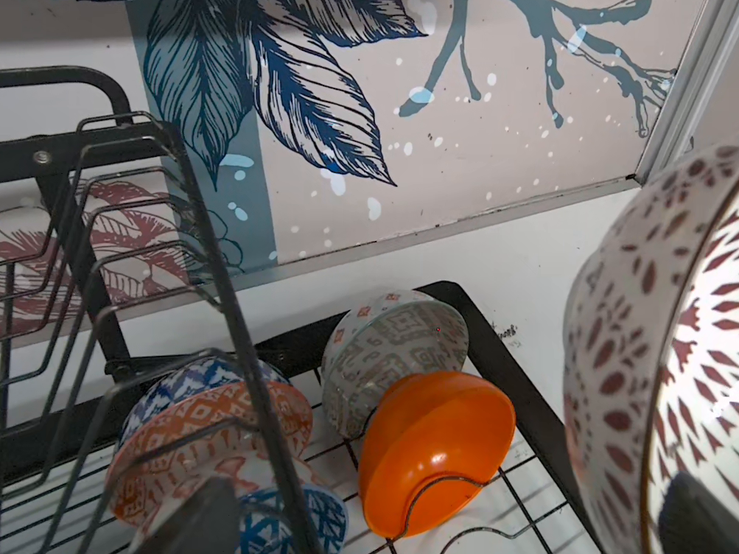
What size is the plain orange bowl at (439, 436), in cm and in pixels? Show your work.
Real size: about 11.0 cm
Opposite edges: (384, 536), (472, 376)
Apparent size = sqrt((472 - 384)^2 + (536 - 376)^2) = 183 px
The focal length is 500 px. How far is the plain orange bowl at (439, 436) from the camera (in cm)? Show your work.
Depth = focal length * real size / apparent size = 500 * 11.0 / 183 = 30.1 cm
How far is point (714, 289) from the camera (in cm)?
15.0
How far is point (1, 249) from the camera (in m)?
0.409
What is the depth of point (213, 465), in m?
0.258
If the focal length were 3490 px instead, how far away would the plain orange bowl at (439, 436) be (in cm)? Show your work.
Depth = focal length * real size / apparent size = 3490 * 11.0 / 183 = 209.8 cm
